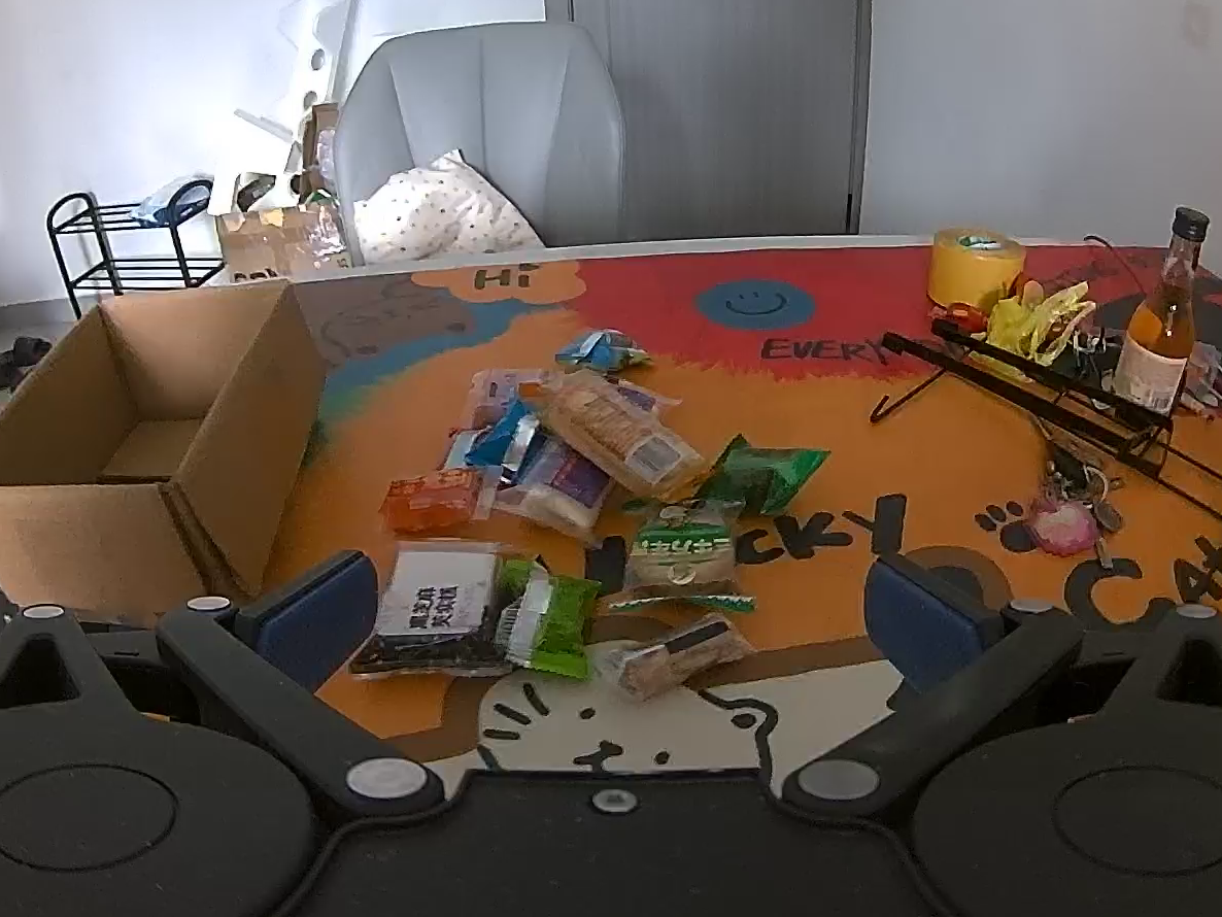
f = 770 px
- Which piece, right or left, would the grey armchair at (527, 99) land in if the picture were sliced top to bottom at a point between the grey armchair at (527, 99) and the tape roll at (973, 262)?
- Left
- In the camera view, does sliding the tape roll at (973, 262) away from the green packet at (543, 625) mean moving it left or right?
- Right
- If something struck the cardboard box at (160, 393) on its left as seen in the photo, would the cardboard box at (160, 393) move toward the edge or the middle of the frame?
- The middle
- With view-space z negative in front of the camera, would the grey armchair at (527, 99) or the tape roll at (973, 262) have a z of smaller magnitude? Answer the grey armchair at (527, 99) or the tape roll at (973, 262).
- The tape roll
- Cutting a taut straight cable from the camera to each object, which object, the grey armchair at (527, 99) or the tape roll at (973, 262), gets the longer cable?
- The grey armchair
